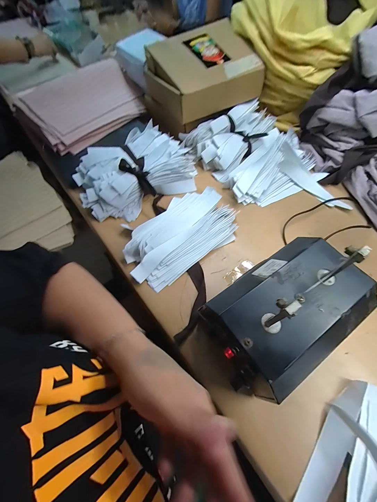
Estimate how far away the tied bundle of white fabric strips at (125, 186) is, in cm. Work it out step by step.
Edges: (82, 205), (191, 155)
Actual size ≈ 31.3 cm
Size in the image = √((191 − 82)² + (205 − 155)²) = 120 px
Focal length ≈ 200 px
Distance from the camera = focal length × actual size ÷ size in the image = 200 × 31.3 ÷ 120 = 52.2 cm
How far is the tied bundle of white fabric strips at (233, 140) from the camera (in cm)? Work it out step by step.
Edges: (195, 160), (256, 100)
Actual size ≈ 24.7 cm
Size in the image = √((256 − 195)² + (160 − 100)²) = 86 px
Distance from the camera = focal length × actual size ÷ size in the image = 200 × 24.7 ÷ 86 = 57.4 cm
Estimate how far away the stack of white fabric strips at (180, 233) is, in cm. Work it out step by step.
Edges: (131, 277), (229, 207)
Actual size ≈ 26.8 cm
Size in the image = √((229 − 131)² + (277 − 207)²) = 120 px
Distance from the camera = focal length × actual size ÷ size in the image = 200 × 26.8 ÷ 120 = 44.7 cm
